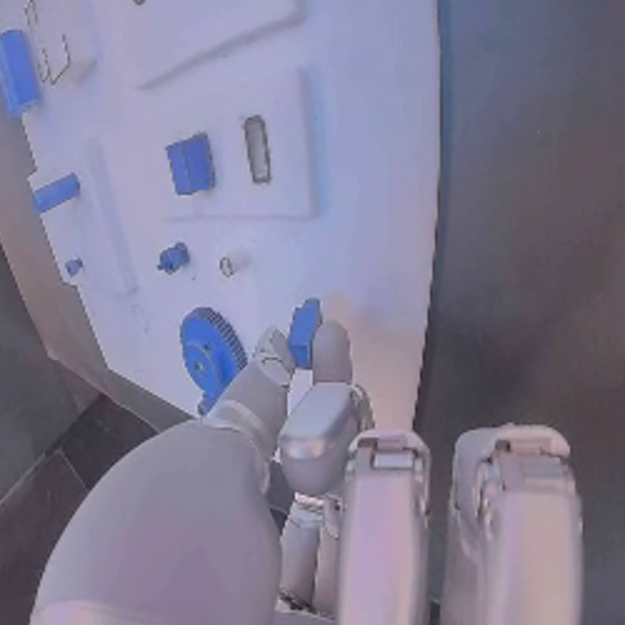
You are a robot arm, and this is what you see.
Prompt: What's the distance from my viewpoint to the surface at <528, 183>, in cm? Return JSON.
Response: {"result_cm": 11.2}

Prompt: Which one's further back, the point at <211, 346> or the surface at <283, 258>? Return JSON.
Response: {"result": "point at <211, 346>"}

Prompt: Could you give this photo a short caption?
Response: Robot hand at a pale parts board

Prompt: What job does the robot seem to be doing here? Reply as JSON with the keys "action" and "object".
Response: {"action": "gripping or placing", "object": "small blue block"}

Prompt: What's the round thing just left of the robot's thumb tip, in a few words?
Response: A blue toothed gear

